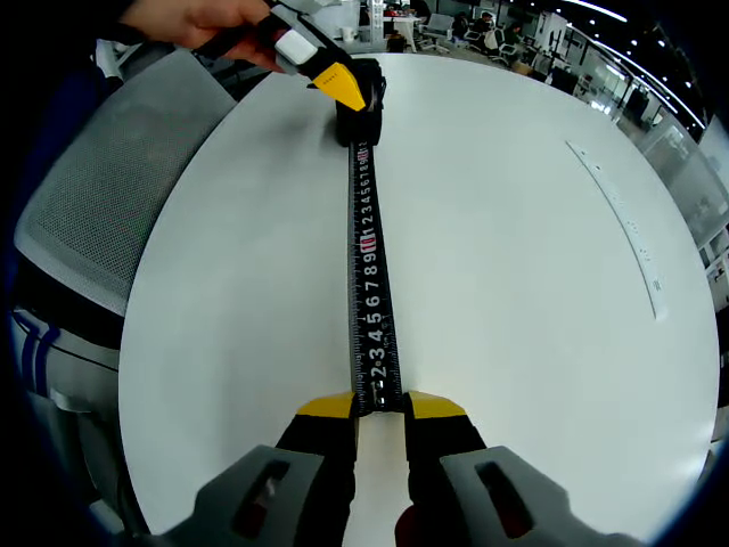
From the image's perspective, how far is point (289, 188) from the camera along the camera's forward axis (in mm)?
193

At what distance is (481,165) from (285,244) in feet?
0.63

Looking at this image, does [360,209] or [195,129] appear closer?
[360,209]

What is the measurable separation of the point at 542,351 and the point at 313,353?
0.15 metres

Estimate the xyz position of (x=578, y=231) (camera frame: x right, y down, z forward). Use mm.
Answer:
(196, -46, 168)

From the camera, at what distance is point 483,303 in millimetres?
144

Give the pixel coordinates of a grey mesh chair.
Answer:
(104, 194)

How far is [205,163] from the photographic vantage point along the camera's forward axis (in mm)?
230

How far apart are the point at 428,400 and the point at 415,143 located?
22.8 cm

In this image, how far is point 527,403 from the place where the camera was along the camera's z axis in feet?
0.38

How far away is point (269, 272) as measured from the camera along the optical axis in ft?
0.52

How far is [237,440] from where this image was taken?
11.0cm

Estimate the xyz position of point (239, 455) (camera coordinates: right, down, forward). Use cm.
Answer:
(-8.6, 11.2, 10.6)

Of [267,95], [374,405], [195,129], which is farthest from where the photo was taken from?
[267,95]

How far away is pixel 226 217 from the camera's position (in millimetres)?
184

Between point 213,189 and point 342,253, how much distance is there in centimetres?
17.3

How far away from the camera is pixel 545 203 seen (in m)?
0.18
